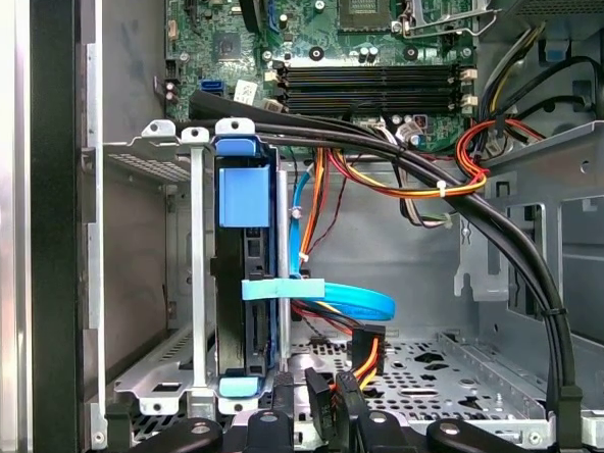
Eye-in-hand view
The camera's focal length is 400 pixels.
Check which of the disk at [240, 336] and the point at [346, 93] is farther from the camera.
The point at [346, 93]
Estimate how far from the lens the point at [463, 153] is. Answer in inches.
11.3 inches
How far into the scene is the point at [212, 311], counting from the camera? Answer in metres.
0.184 metres
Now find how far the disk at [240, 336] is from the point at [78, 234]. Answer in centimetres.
8.1 centimetres
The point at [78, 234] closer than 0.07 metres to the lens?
No
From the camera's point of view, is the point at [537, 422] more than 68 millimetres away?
Yes
